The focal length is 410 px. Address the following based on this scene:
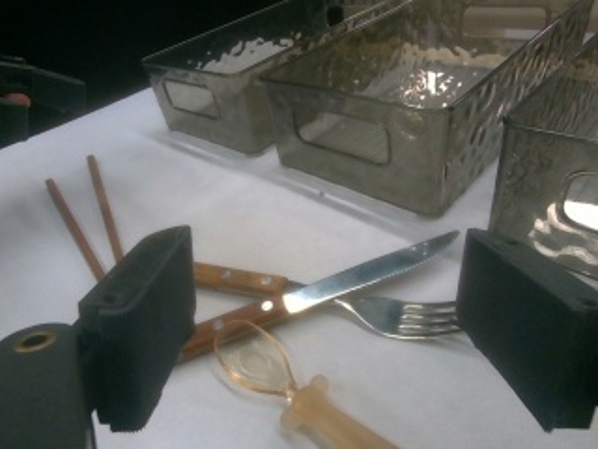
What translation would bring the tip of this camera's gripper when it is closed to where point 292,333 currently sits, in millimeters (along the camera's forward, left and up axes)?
(103, 10, -50)

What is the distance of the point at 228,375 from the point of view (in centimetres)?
19.6

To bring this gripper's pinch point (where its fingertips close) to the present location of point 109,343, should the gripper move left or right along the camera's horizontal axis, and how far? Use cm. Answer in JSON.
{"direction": "left", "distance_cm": 3.8}

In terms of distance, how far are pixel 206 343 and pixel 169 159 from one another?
23.9cm

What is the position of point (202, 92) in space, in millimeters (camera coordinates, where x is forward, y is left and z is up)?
(363, 87, 119)

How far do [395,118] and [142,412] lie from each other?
0.689ft

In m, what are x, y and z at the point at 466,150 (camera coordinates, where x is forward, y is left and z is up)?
(0.258, -0.105, 0.046)

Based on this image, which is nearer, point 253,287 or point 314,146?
point 253,287

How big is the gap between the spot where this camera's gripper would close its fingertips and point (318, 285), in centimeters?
11.5

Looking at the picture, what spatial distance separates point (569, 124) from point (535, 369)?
10.86 inches

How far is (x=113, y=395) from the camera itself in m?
0.07

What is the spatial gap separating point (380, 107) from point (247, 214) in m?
0.12

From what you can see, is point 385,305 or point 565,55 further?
point 565,55

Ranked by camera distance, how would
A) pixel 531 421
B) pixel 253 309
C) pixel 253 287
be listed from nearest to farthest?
pixel 531 421 → pixel 253 309 → pixel 253 287

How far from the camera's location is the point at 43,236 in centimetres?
32.6

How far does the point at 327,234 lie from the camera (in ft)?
0.89

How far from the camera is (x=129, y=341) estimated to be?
0.07 metres

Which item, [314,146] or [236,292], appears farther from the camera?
[314,146]

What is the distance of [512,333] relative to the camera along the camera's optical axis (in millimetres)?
79

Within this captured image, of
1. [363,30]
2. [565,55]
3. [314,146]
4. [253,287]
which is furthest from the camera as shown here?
[363,30]

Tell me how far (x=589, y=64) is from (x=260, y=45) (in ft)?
1.19

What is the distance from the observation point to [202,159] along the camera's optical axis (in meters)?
0.38

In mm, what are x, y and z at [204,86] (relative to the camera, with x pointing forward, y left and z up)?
(356, 84, 121)

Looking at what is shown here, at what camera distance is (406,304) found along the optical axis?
0.22 metres

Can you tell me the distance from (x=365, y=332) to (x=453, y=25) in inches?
15.16

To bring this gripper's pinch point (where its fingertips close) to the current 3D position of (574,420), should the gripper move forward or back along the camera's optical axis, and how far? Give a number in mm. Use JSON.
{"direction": "back", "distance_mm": 43}

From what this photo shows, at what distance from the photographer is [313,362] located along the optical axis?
0.20 m
